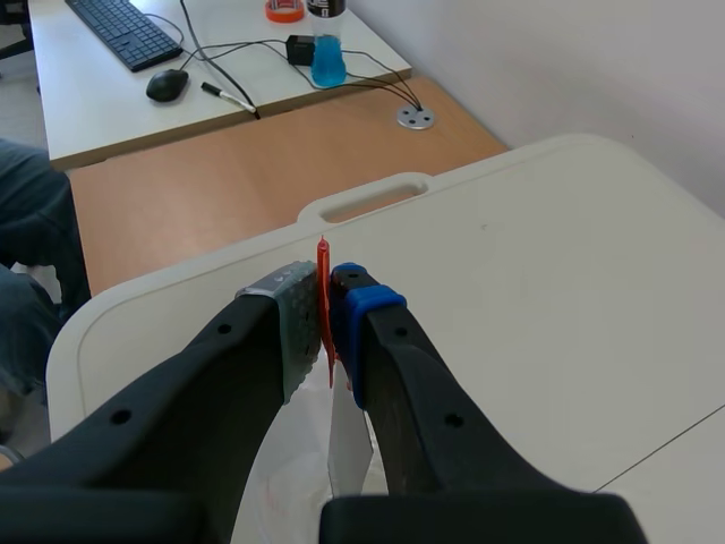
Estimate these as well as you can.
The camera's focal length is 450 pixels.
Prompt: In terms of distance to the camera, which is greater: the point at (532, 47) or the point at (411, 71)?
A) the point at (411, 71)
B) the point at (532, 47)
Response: A) the point at (411, 71)

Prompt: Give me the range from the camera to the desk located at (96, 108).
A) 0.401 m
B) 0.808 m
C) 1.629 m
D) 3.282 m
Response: B) 0.808 m

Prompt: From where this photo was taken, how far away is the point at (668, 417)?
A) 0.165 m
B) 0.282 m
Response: B) 0.282 m

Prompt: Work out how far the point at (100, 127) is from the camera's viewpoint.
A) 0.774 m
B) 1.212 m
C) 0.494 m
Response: A) 0.774 m

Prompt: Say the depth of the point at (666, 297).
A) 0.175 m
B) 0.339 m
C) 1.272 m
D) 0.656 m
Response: B) 0.339 m

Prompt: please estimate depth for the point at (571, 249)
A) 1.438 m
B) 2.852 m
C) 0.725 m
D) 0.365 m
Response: D) 0.365 m

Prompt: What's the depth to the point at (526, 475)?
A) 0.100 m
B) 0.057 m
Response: B) 0.057 m

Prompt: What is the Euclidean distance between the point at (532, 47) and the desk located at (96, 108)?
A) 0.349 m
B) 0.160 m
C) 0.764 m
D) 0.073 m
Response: C) 0.764 m

